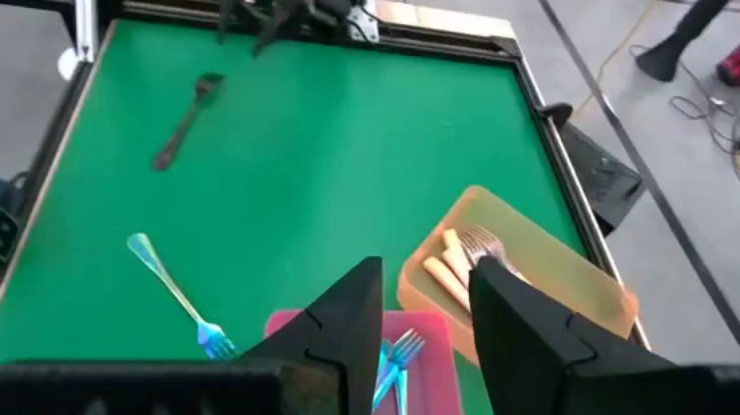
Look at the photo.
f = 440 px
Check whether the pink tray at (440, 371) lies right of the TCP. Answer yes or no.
yes
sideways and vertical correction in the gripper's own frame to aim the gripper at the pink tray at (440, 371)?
right by 49 mm; down by 281 mm
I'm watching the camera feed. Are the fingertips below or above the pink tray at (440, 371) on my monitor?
above
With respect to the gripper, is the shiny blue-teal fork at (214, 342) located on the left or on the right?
left
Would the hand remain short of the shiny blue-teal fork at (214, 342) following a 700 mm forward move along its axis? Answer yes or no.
no
